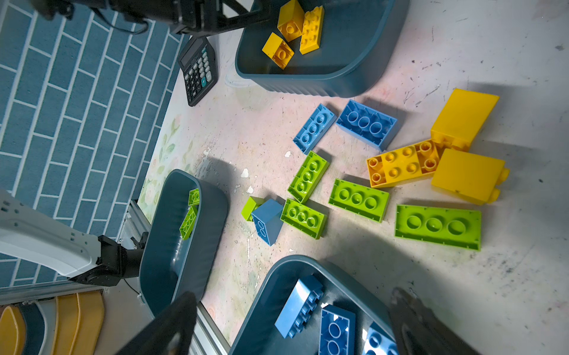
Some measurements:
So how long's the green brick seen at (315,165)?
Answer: 2.5 inches
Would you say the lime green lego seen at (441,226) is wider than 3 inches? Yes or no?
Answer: no
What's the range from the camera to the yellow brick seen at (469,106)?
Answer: 6.6 inches
